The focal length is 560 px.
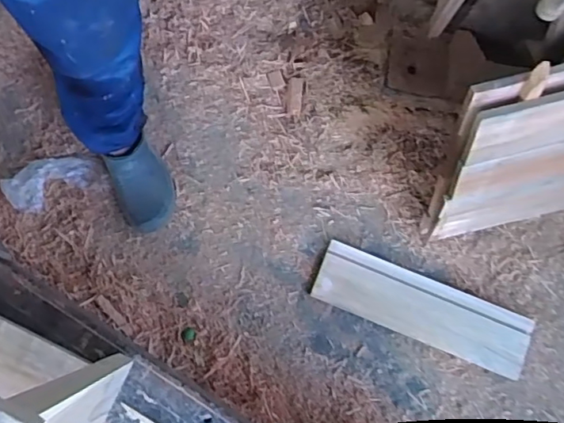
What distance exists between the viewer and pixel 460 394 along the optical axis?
1.09 meters

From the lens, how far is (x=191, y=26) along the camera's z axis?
3.834ft

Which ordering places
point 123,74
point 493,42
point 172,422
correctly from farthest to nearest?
1. point 493,42
2. point 123,74
3. point 172,422

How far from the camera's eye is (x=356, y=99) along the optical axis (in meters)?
1.17

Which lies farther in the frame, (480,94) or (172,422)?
(480,94)

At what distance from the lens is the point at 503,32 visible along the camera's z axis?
977 mm

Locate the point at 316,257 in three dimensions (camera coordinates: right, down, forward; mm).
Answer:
(68, 92, 1119)

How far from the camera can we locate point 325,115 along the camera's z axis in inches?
45.84

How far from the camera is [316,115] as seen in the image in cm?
116.7

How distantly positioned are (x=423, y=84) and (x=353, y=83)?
0.527 ft

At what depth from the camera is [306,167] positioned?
114.9cm

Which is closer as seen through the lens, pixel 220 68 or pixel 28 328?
pixel 28 328

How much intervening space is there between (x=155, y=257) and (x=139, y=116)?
0.894 ft

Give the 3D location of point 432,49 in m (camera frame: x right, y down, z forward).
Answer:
(0.283, -0.307, 1.086)

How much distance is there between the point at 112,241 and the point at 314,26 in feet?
2.02

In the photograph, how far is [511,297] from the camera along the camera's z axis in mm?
1122

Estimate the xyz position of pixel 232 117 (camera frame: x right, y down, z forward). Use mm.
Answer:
(-102, -193, 1151)

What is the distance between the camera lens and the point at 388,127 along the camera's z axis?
1145mm

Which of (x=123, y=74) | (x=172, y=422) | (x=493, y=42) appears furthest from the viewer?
(x=493, y=42)

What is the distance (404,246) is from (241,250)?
0.32m

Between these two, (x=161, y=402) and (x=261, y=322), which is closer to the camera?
(x=161, y=402)

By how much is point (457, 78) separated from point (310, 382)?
0.63 meters

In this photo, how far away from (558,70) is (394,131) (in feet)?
1.24
